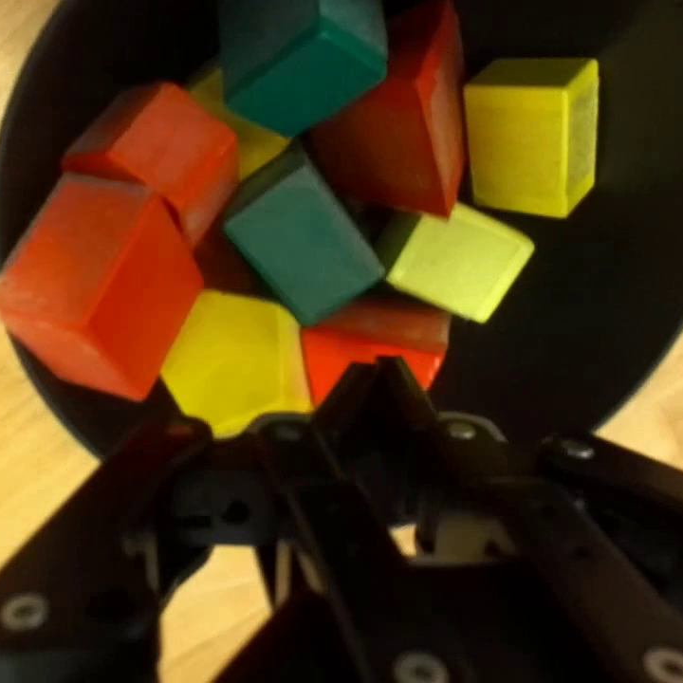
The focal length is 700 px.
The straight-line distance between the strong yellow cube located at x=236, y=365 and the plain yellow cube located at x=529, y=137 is 97 millimetres.
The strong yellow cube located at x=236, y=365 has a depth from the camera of 195 millimetres.
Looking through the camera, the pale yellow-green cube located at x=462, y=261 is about 196 millimetres away.
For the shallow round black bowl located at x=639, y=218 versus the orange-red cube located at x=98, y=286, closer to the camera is the orange-red cube.
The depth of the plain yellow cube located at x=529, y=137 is 177 millimetres.
